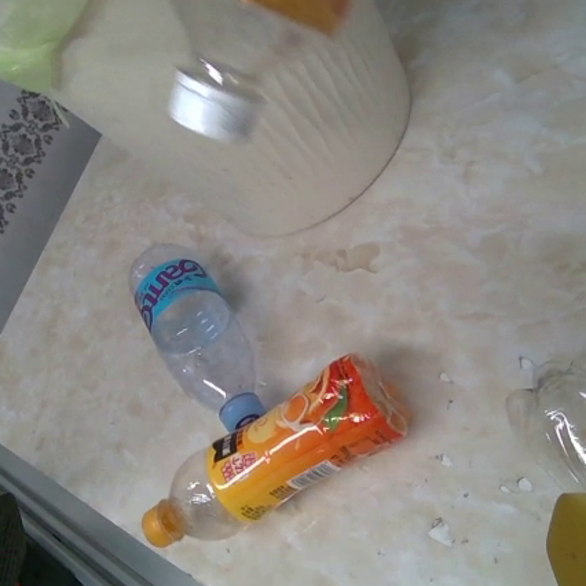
Input: position of the orange bottle wrt camera, x right, y down, z forward, units mm?
Output: (37, 60, 323)
